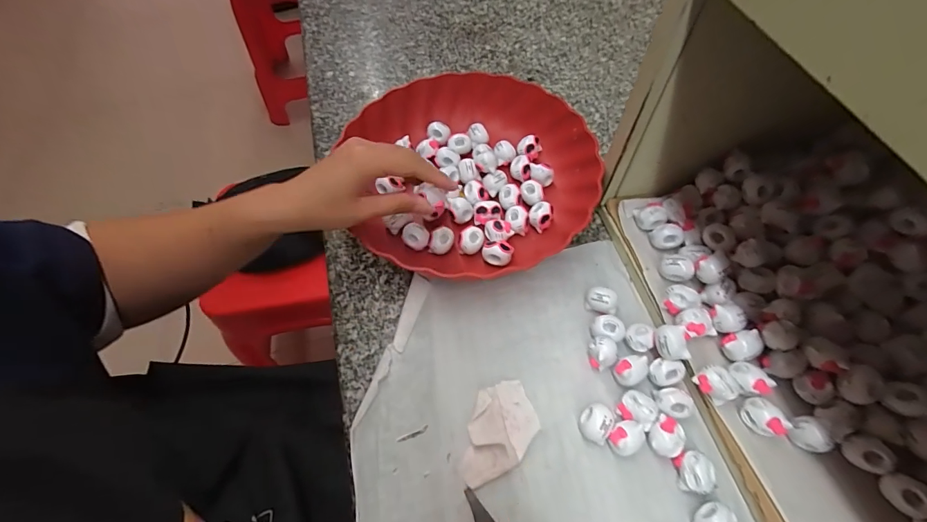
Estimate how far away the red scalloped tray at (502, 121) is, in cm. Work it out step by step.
Opposite edges: (336, 145), (597, 145)
Physical span ≈ 25.5 cm
Span in pixels = 597 − 336 = 261 px
Focal length ≈ 410 px
Depth = focal length × physical span / span in pixels = 410 × 25.5 / 261 = 40.1 cm
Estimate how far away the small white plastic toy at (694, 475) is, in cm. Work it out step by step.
Opposite edges: (697, 449), (697, 494)
Physical span ≈ 3.0 cm
Span in pixels = 494 − 449 = 45 px
Depth = focal length × physical span / span in pixels = 410 × 3.0 / 45 = 27.3 cm
